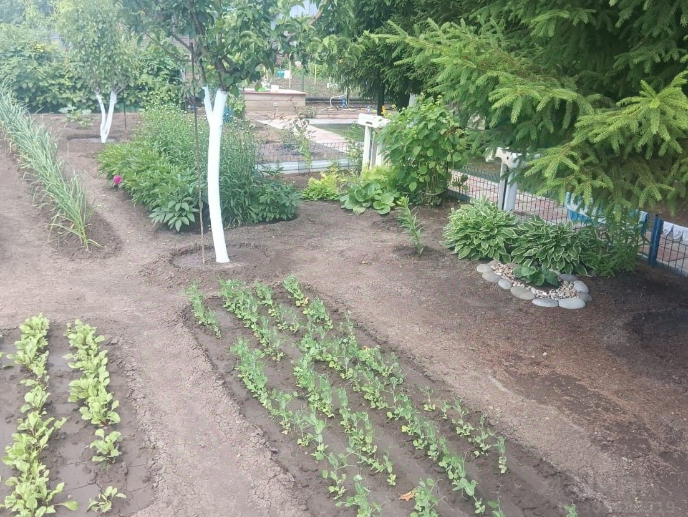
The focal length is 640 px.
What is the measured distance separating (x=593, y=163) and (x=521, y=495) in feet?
6.63

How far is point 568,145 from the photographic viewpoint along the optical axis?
3750 millimetres

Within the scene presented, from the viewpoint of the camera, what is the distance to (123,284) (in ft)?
21.9

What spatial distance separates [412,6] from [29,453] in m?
10.9

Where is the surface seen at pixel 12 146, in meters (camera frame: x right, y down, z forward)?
(-6.49, -2.20, 12.56)

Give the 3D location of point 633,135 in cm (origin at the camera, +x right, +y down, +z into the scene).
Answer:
(174, -74, 379)

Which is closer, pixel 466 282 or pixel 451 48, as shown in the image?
pixel 451 48

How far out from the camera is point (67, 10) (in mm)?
12313

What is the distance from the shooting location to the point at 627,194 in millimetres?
4039

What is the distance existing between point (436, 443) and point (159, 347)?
8.23 feet

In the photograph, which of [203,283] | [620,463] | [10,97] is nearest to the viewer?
[620,463]

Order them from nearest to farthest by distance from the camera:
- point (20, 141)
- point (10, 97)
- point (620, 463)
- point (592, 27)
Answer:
1. point (620, 463)
2. point (592, 27)
3. point (20, 141)
4. point (10, 97)

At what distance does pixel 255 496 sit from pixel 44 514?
109cm

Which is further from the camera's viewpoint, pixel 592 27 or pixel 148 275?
pixel 148 275

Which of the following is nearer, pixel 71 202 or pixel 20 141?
pixel 71 202

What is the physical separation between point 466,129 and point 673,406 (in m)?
2.63

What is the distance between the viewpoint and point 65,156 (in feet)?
41.7

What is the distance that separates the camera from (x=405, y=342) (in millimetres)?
5373

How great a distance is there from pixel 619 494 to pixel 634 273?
12.8ft

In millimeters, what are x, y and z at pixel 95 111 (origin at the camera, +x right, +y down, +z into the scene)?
(-7752, -4566, 19960)

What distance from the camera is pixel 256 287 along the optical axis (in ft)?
21.1

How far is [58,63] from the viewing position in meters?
19.0

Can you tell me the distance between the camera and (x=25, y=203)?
9.57 meters
